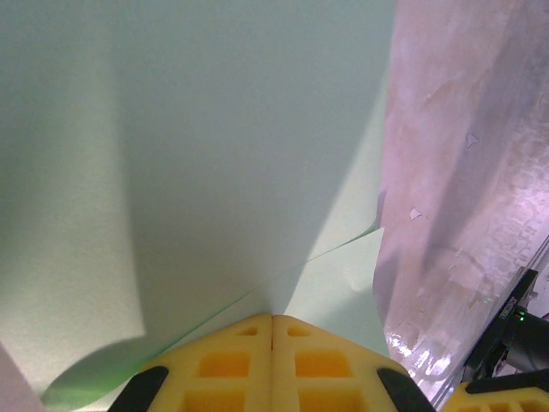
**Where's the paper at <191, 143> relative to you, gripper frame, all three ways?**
15 millimetres left, 55 millimetres up, 8 millimetres back

